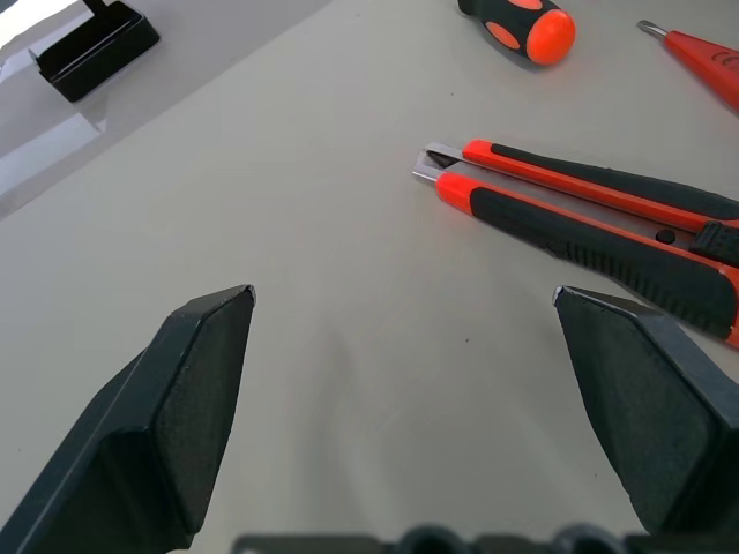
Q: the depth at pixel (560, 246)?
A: About 13.8 cm from the camera.
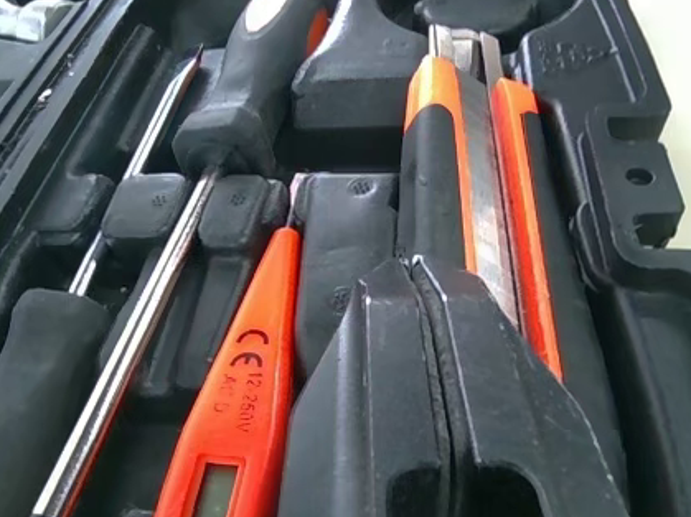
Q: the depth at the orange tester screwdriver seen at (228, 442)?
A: About 10.1 cm from the camera.
